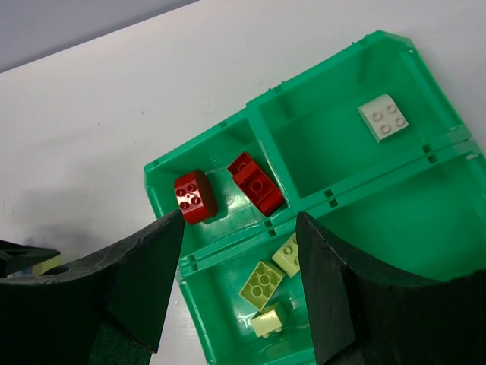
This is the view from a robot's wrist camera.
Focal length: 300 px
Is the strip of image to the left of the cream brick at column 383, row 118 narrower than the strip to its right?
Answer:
no
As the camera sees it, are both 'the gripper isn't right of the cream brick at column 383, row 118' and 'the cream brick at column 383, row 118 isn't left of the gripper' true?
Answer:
yes
